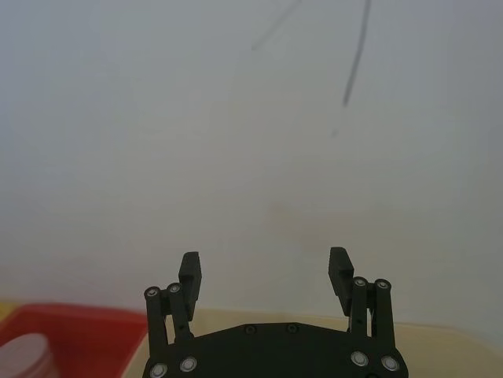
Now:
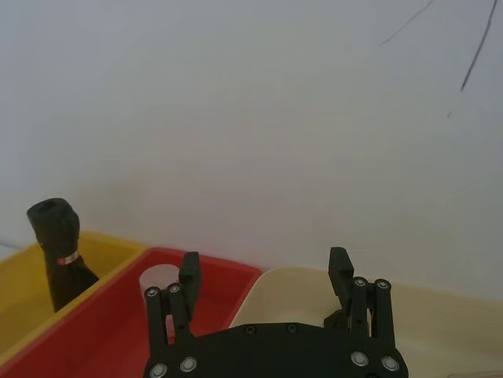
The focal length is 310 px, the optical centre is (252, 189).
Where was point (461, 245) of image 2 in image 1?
[363, 270]
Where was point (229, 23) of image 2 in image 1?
[56, 26]
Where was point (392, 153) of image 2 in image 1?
[279, 179]
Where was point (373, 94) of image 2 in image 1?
[247, 114]
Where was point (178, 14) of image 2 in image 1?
out of view
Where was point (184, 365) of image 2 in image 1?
on the gripper
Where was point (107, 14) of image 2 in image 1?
out of view
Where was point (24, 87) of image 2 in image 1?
out of view
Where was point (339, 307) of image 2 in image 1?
hidden
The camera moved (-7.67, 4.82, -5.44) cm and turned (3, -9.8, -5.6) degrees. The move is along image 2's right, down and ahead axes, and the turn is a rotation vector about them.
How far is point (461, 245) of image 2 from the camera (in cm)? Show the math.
Match in image 1: (363, 270)
Lens distortion: small
Without the rotation = (363, 270) rotated by (-3, 9.8, 5.6) degrees = (419, 309)
Disparity in y = 309 − 245 = 64 px
Pixels from centre = 309 − 189 = 120 px
Depth = (focal length × move down − pixels from centre × move ahead) / disparity = (310 × 4.82 − 120 × (-5.44)) / 64 = (1494.2 − (-652.8)) / 64 = 2147 / 64 = 33.5 cm
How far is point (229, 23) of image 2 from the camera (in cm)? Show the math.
Match in image 1: (56, 26)
Lens distortion: small
Without the rotation = (56, 26) rotated by (-3, 9.8, 5.6) degrees = (141, 44)
Disparity in x = 141 − 229 = -88 px
Pixels from centre = 141 − 252 = -111 px
Depth = (focal length × move right − pixels from centre × move ahead) / disparity = (310 × (-7.67) − (-111) × (-5.44)) / (-88) = (-2377.7 − 603.84) / (-88) = -2981.54 / (-88) = 33.9 cm
